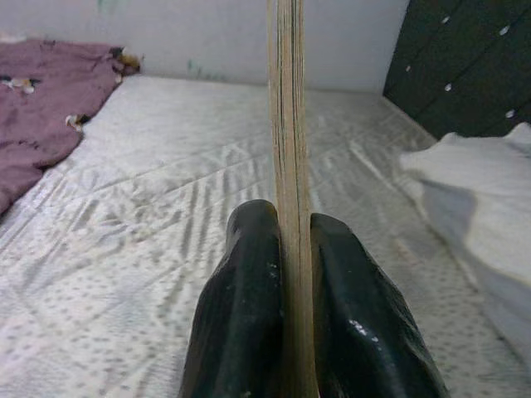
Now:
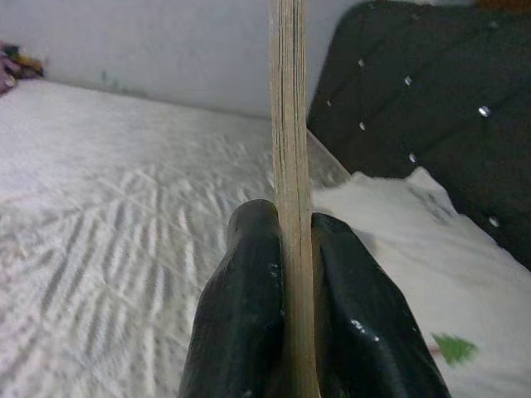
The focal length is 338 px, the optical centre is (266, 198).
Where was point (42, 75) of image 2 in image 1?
[139, 71]
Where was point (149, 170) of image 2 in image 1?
[242, 144]
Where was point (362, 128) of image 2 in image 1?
[449, 89]
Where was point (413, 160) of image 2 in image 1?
[511, 116]
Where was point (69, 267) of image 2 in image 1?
[195, 224]
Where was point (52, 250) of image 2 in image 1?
[179, 211]
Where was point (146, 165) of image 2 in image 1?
[238, 140]
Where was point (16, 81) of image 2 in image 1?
[121, 78]
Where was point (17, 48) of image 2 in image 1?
[121, 49]
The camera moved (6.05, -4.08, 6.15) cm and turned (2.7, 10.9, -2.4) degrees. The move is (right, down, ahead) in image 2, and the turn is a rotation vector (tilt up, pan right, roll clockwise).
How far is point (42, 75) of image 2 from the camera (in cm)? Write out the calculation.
Match in image 1: (139, 71)
Lens distortion: small
Corrected for the turn = (139, 71) rotated by (-2.7, -10.9, 2.4) degrees = (68, 71)
Disparity in x = 68 - 42 = 26 px
Pixels from centre = 68 - 266 = -198 px
Depth = (focal length * move right - pixels from centre * move ahead) / disparity = (338 * 6.05 - (-198) * 6.15) / 26 = (2044.9 - (-1217.7)) / 26 = 3262.6 / 26 = 125.5 cm
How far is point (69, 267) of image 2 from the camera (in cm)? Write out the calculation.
Match in image 1: (195, 224)
Lens distortion: small
Corrected for the turn = (195, 224) rotated by (-2.7, -10.9, 2.4) degrees = (122, 238)
Disparity in x = 122 - 69 = 53 px
Pixels from centre = 122 - 266 = -144 px
Depth = (focal length * move right - pixels from centre * move ahead) / disparity = (338 * 6.05 - (-144) * 6.15) / 53 = (2044.9 - (-885.6)) / 53 = 2930.5 / 53 = 55.3 cm
